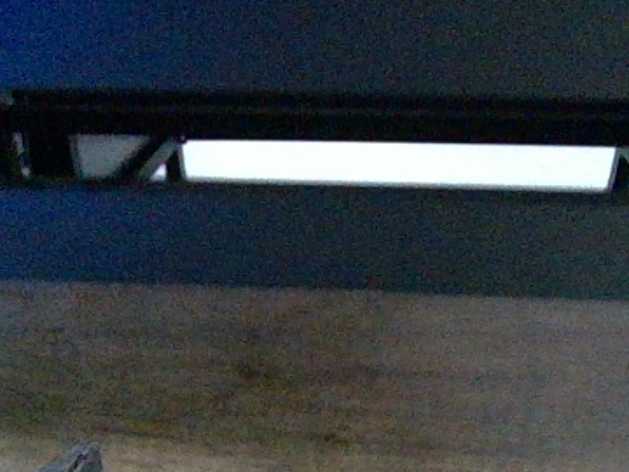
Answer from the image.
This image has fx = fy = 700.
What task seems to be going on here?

The task can't be told from this photo, as no object is clearly being handled.

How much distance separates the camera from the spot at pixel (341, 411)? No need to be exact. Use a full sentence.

The spot at pixel (341, 411) lies at roughly 23 cm from the camera.

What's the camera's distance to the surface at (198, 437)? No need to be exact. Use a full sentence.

In this image, the depth of the surface at (198, 437) is roughly 24 cm.

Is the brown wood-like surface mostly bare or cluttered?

Mostly bare

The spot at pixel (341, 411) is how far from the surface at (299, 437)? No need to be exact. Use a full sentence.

The straight-line distance between the surface at (299, 437) and the spot at pixel (341, 411) is 2 cm.

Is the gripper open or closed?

It can't be told, because not enough of the gripper is clearly in view.

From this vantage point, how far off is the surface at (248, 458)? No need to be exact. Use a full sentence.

From where the picture was taken, the surface at (248, 458) is about 24 cm away.

